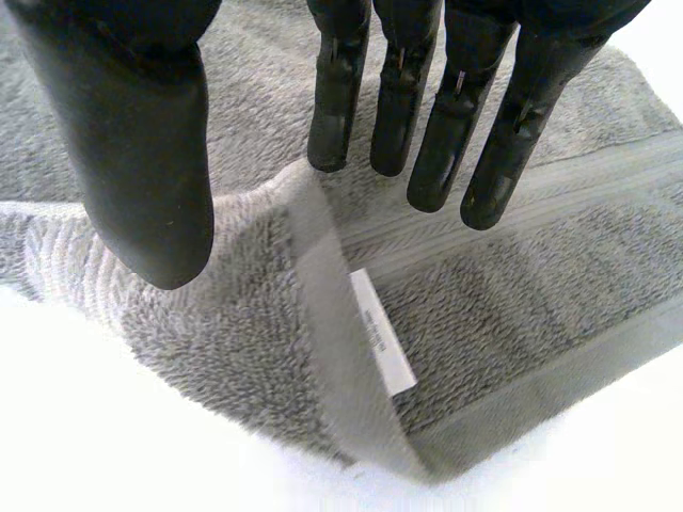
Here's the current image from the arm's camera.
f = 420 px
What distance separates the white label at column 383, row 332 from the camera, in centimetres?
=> 15.5cm.
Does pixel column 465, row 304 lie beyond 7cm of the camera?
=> Yes.
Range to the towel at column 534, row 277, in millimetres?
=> 177mm.
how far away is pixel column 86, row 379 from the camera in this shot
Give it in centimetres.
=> 13.7cm.
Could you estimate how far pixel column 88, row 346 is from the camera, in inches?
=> 5.5in.
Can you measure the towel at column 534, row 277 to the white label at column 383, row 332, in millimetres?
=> 72mm.
